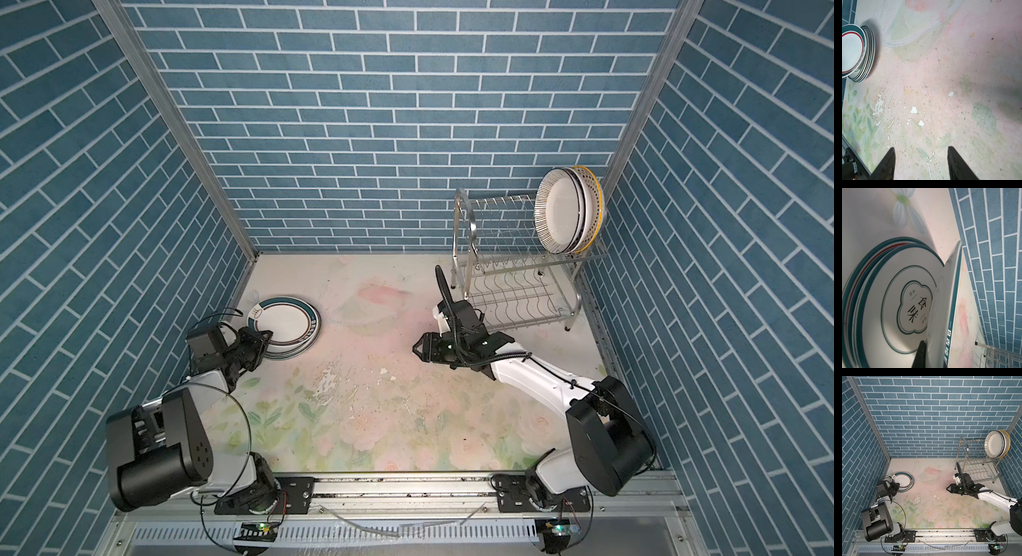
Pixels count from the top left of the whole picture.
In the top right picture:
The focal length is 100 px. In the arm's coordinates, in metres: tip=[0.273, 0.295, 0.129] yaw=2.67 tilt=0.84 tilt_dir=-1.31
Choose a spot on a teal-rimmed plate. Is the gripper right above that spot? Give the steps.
Teal-rimmed plate: pixel (847, 49)
Where the gripper would land: (957, 129)
Error right in the picture ≈ -0.365 m
Error up in the picture ≈ 0.232 m
Picture right, in the arm's axes = (cos(yaw), sin(yaw)) = (cos(2.67), sin(2.67)) = (-0.891, 0.454)
Picture up, in the arm's axes = (-sin(yaw), cos(yaw)) = (-0.454, -0.891)
Move = error right × picture right + error up × picture up = -0.365 × (-0.891, 0.454) + 0.232 × (-0.454, -0.891) = (0.220, -0.372) m
New position = tip + move = (0.273, 0.295) + (0.220, -0.372) = (0.493, -0.077) m
Length of the move = √(0.220² + (-0.372)²) = 0.432 m
Lined up (within 0.02 m)? 0.432 ≥ 0.02, so no
